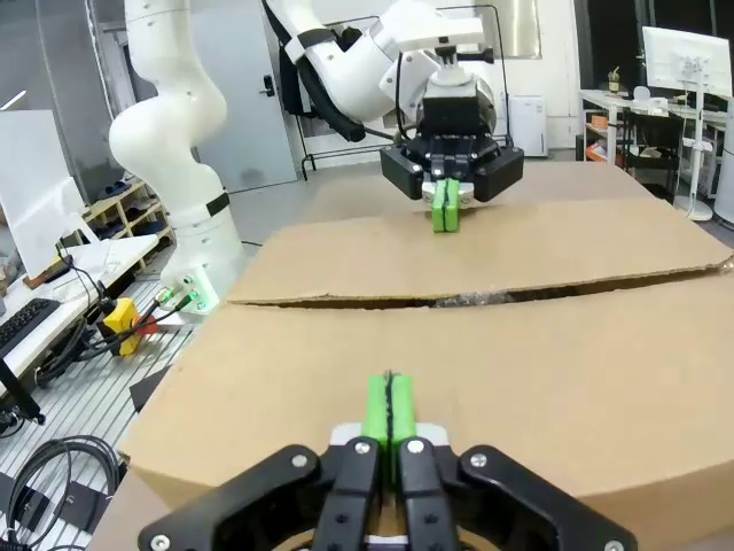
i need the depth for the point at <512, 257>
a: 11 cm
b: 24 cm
b: 24 cm
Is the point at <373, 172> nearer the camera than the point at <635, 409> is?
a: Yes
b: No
b: No
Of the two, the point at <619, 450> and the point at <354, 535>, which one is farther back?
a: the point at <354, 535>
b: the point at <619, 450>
b: the point at <619, 450>
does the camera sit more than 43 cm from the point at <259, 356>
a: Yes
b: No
b: No
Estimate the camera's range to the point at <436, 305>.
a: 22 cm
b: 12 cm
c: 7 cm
a: 22 cm
